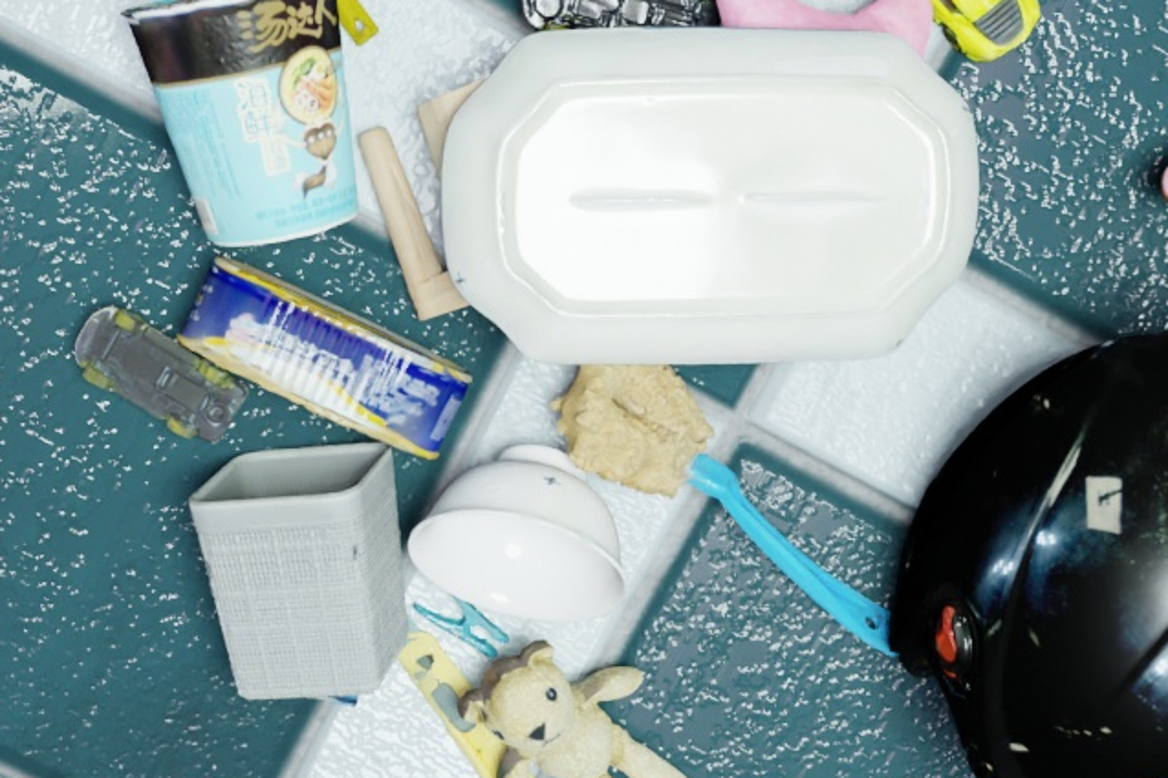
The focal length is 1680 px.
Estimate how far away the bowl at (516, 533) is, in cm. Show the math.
Edges: (407, 540), (619, 540)
Actual size parallel to the image plane ≈ 11.2 cm
Apparent size = 619 - 407 = 212 px
Distance from the camera = focal length * actual size / apparent size = 1680 * 11.2 / 212 = 88.8 cm
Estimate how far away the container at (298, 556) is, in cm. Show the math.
Edges: (301, 447), (300, 698)
Actual size parallel to the image plane ≈ 13.2 cm
Apparent size = sqrt((301 - 300)^2 + (698 - 447)^2) = 251 px
Distance from the camera = focal length * actual size / apparent size = 1680 * 13.2 / 251 = 88.4 cm
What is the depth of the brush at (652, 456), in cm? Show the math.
Edges: (553, 407), (887, 611)
Actual size parallel to the image plane ≈ 21.2 cm
Apparent size = sqrt((887 - 553)^2 + (611 - 407)^2) = 391 px
Distance from the camera = focal length * actual size / apparent size = 1680 * 21.2 / 391 = 91.1 cm
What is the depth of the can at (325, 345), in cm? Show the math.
Edges: (195, 298), (453, 421)
Actual size parallel to the image plane ≈ 14.8 cm
Apparent size = sqrt((453 - 195)^2 + (421 - 298)^2) = 286 px
Distance from the camera = focal length * actual size / apparent size = 1680 * 14.8 / 286 = 86.9 cm
